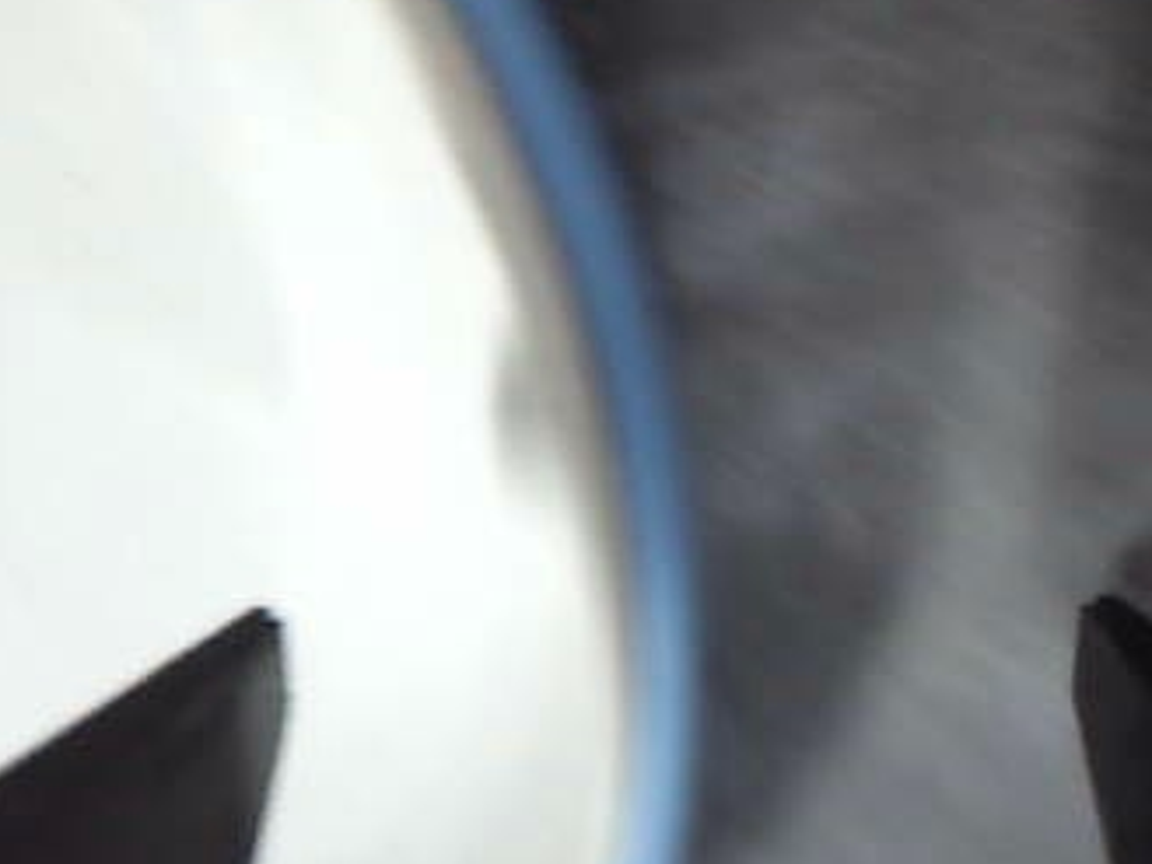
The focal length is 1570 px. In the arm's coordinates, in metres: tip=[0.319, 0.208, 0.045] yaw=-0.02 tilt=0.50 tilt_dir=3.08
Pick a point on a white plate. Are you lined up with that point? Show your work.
White plate: pixel (64, 264)
Where the gripper would land: (771, 574)
Error right in the image ≈ -0.065 m
Error up in the image ≈ 0.020 m
Image right, in the arm's axes = (cos(yaw), sin(yaw)) = (cos(-0.02), sin(-0.02)) = (1.000, -0.020)
Image up, in the arm's axes = (-sin(yaw), cos(yaw)) = (0.020, 1.000)
Move = error right × image right + error up × image up = -0.065 × (1.000, -0.020) + 0.020 × (0.020, 1.000) = (-0.065, 0.021) m
Target = tip + move = (0.319, 0.208) + (-0.065, 0.021) = (0.254, 0.229) m
Length of the move = √((-0.065)² + 0.021²) = 0.068 m
Lined up (within 0.02 m)? 0.068 ≥ 0.02, so no
